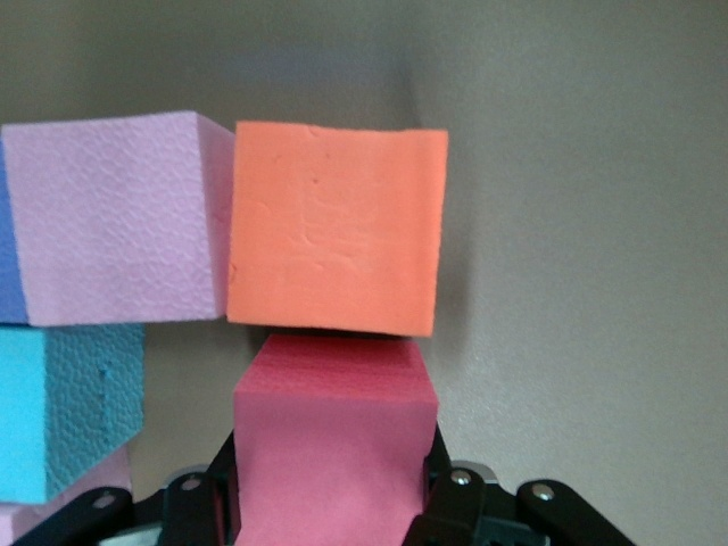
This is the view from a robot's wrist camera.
### How far from the blue block at (64, 404) is the orange block at (337, 234)?
about 11.2 centimetres

### What distance separates the orange block at (337, 234) from the camera?
about 12.6 centimetres

### Which is further off, the blue block at (64, 404) or the red block at (337, 455)?
the blue block

### Guess how far point (123, 302) is from the lens.
about 12.7 centimetres

### I'm wondering how far point (595, 378) is from the red block at (337, 455).
about 12.1 centimetres

### Give me the depth of point (178, 404).
about 19.7 centimetres

### depth from camera for point (239, 456)
about 12.6 centimetres

